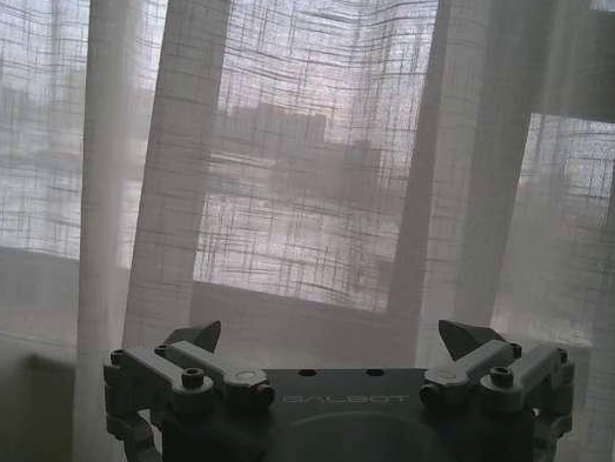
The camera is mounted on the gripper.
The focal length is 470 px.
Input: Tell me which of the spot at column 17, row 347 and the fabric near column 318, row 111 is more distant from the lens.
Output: The spot at column 17, row 347 is the more distant one.
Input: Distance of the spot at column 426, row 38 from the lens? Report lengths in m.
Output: Depth: 0.403 metres.
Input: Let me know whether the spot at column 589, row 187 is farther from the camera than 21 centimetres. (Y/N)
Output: Y
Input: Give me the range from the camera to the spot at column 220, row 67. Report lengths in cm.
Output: Somewhere near 41.5 centimetres.
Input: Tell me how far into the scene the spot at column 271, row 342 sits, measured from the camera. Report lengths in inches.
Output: Somewhere near 18.0 inches.
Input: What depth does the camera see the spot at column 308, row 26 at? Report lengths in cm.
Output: About 43.9 centimetres from the camera.
